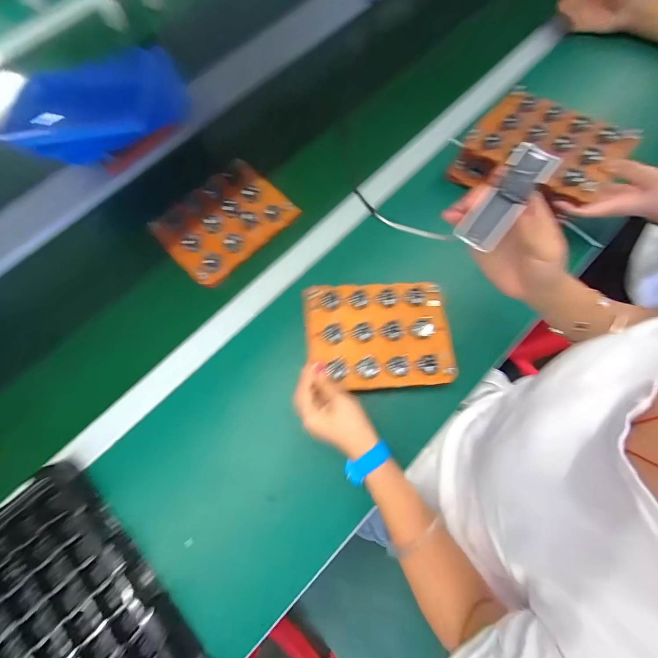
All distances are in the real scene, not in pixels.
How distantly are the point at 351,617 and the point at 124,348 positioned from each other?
3.347 feet

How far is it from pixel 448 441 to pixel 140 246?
2.249ft

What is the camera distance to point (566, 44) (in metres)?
0.621

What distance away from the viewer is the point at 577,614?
0.526 feet

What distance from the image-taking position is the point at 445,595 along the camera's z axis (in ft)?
0.994

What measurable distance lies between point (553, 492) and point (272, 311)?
14.80 inches

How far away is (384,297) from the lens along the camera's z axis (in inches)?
18.59

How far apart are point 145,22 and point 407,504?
3.366ft

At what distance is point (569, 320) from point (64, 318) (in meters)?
0.842

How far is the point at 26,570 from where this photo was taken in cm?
38.1

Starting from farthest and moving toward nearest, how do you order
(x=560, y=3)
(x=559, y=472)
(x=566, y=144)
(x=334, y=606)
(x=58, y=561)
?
(x=334, y=606), (x=560, y=3), (x=566, y=144), (x=58, y=561), (x=559, y=472)

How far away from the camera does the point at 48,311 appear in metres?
0.647

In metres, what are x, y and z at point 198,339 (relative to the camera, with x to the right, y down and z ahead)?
(-0.192, 0.015, 0.488)

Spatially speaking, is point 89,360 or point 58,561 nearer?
point 58,561

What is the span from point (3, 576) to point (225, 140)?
77.2 centimetres

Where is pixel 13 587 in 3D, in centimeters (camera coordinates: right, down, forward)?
(-35.4, 29.1, 37.4)

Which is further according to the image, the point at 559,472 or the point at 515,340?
the point at 515,340

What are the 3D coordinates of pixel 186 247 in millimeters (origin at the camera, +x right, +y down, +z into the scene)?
(-215, -123, 502)

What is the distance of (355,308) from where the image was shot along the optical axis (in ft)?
1.517

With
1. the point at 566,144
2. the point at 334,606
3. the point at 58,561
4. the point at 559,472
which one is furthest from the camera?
the point at 334,606

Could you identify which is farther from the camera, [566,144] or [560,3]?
[560,3]

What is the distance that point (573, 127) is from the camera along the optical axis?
1.558 feet

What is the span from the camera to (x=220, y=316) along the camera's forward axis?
0.496m
